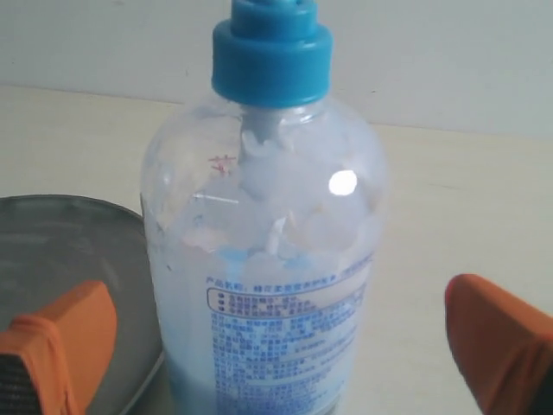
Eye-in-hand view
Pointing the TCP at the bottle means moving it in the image up.
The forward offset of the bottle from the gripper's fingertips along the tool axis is 1.3 cm.
